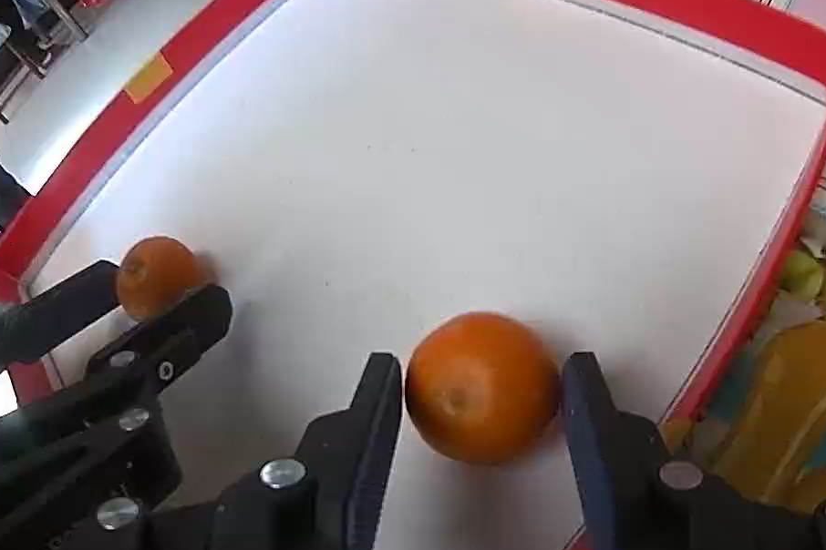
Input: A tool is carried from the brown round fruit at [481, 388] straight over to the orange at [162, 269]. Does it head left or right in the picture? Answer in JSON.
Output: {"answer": "left"}
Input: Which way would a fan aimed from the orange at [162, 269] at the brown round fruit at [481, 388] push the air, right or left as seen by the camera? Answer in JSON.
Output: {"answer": "right"}
